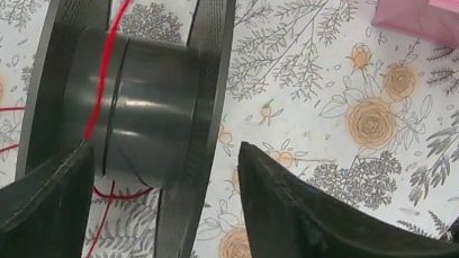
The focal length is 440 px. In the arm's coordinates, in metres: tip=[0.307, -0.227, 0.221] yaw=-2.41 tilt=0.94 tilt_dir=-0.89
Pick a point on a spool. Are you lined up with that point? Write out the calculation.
Spool: at (158, 129)
Where the gripper would land if lowered vertically: (157, 144)
Error right in the picture ≈ 0.000 m
Error up in the picture ≈ 0.008 m
Picture right, in the arm's axes = (cos(yaw), sin(yaw)) = (cos(-2.41), sin(-2.41)) = (-0.744, -0.668)
Picture up, in the arm's axes = (-sin(yaw), cos(yaw)) = (0.668, -0.744)
Move = error right · picture right + error up · picture up = 0.000 · (-0.744, -0.668) + 0.008 · (0.668, -0.744) = (0.005, -0.006) m
New position = tip + move = (0.307, -0.227) + (0.005, -0.006) = (0.312, -0.233) m
Distance to move = √(0.005² + (-0.006)²) = 0.008 m
Lined up (within 0.02 m)? 0.008 < 0.02, so yes
